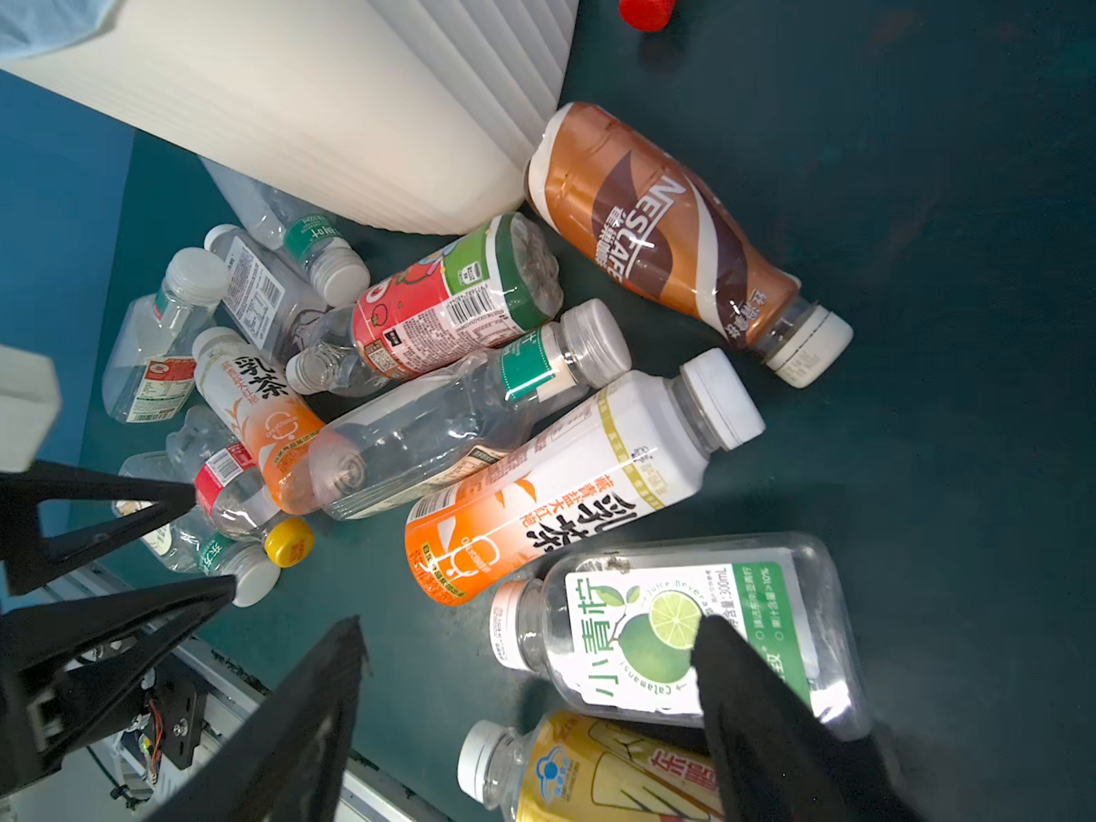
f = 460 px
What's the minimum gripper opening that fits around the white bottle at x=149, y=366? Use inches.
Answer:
2.5
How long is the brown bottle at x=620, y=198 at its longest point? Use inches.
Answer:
6.2
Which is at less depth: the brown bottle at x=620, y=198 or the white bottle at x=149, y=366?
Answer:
brown bottle
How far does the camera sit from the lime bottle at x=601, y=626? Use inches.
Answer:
8.2
